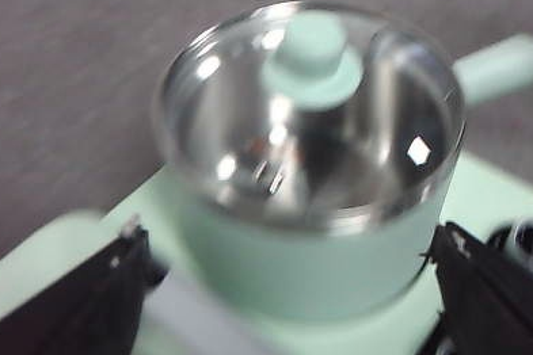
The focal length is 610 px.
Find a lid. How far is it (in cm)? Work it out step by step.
Pixel: (261, 142)
Opposite edges: (155, 110), (462, 123)
Size in pixels = sqrt((462 - 155)**2 + (123 - 110)**2) = 307 px
Physical size ~ 15.4 cm
Distance = focal length * physical size / size in pixels = 610 * 15.4 / 307 = 30.6 cm
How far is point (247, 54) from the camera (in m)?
0.356
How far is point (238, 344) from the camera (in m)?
0.244
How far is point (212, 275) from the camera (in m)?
0.329
